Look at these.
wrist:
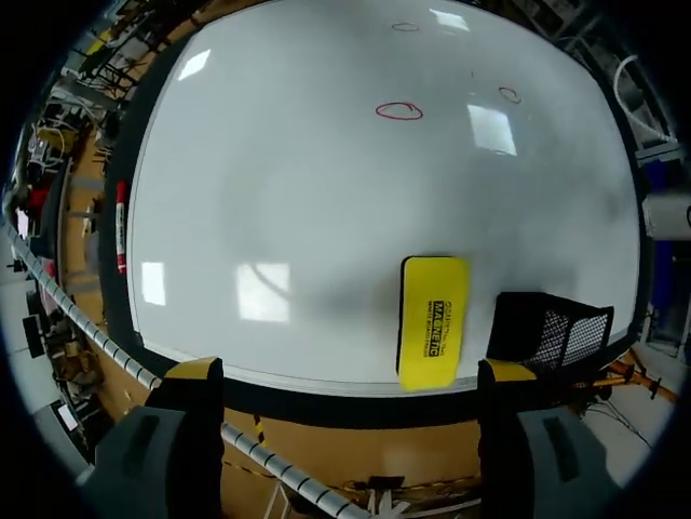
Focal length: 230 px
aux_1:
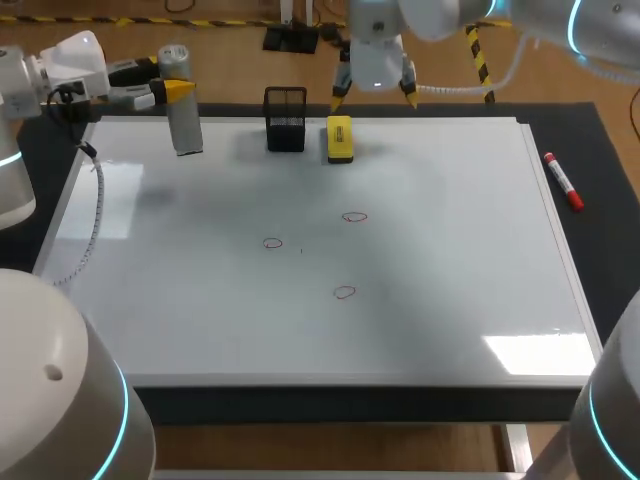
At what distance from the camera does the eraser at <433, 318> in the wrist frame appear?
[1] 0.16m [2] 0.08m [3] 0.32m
[1] 0.16m
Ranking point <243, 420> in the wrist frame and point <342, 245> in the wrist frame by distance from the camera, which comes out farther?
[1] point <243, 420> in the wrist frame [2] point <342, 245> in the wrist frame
[1] point <243, 420> in the wrist frame
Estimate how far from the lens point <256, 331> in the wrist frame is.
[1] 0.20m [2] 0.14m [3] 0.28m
[1] 0.20m
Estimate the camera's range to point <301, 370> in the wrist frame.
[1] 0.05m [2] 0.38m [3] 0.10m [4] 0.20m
[4] 0.20m
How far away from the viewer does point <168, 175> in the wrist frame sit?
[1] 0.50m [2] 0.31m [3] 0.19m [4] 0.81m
[3] 0.19m
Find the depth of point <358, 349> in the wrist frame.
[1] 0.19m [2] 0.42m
[1] 0.19m
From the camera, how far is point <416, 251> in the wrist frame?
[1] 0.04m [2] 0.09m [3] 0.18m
[3] 0.18m
